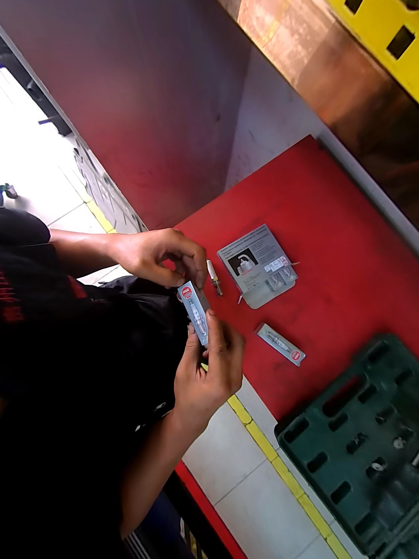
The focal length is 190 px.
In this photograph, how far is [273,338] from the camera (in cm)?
32.7

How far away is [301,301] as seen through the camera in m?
0.359

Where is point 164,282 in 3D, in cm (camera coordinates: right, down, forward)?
(-5.7, 0.3, 24.2)

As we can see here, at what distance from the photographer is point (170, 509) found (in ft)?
4.300

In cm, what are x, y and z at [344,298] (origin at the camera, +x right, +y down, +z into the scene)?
(25.6, 3.6, 36.0)

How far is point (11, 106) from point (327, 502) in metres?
2.666

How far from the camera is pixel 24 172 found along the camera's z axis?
5.607ft

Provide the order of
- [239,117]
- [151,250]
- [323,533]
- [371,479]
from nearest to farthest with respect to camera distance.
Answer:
[151,250]
[371,479]
[239,117]
[323,533]

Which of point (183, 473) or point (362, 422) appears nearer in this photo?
point (362, 422)

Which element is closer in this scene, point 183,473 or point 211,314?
point 211,314

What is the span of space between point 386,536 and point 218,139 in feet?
2.985

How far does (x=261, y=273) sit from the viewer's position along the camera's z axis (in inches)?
13.31

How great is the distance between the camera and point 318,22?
13.5cm

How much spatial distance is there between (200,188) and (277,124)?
12.69 inches

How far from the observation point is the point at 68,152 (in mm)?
1565

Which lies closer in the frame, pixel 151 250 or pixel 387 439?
pixel 151 250

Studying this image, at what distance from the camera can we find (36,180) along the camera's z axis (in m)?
1.707

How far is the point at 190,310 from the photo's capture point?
260 mm

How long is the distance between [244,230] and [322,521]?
6.899 feet

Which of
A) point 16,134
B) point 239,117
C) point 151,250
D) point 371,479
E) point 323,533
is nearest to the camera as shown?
point 151,250

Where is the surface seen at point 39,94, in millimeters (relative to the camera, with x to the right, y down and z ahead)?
(-918, -997, 1028)

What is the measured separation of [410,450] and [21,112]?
105.00 inches

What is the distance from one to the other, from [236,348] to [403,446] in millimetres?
338
